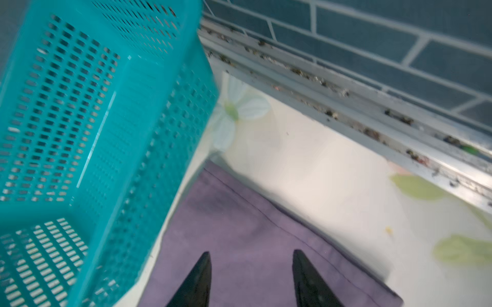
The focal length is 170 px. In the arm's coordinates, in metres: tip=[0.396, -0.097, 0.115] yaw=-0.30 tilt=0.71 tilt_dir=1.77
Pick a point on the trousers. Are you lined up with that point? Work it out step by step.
Trousers: at (253, 233)
Where the gripper would land if it went straight down: (283, 222)
Offset right in the image ≈ -0.034 m
Offset up in the image ≈ -0.014 m
Image right, in the arm's axes = (cos(yaw), sin(yaw)) = (cos(-0.30), sin(-0.30)) = (0.955, -0.296)
Image up, in the arm's axes = (-sin(yaw), cos(yaw)) = (0.296, 0.955)
Move = offset right * image right + offset up * image up = -0.034 * (0.955, -0.296) + (-0.014) * (0.296, 0.955) = (-0.037, -0.003) m
Target = tip + move = (0.396, -0.097) + (-0.037, -0.003) = (0.359, -0.100) m
Length of the move = sqrt((-0.037)^2 + (-0.003)^2) = 0.037 m
Lined up (within 0.02 m)? 0.037 >= 0.02, so no
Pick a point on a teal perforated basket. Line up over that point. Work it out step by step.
Teal perforated basket: at (106, 133)
Where the gripper would land if it went straight down: (283, 222)
Offset right in the image ≈ -0.293 m
Offset up in the image ≈ 0.121 m
Image right, in the arm's axes = (cos(yaw), sin(yaw)) = (cos(-0.30), sin(-0.30)) = (0.955, -0.296)
Image up, in the arm's axes = (-sin(yaw), cos(yaw)) = (0.296, 0.955)
Move = offset right * image right + offset up * image up = -0.293 * (0.955, -0.296) + 0.121 * (0.296, 0.955) = (-0.244, 0.202) m
Target = tip + move = (0.396, -0.097) + (-0.244, 0.202) = (0.152, 0.105) m
Length of the move = sqrt((-0.244)^2 + 0.202^2) = 0.317 m
Lined up already (within 0.02 m)? 0.317 >= 0.02, so no
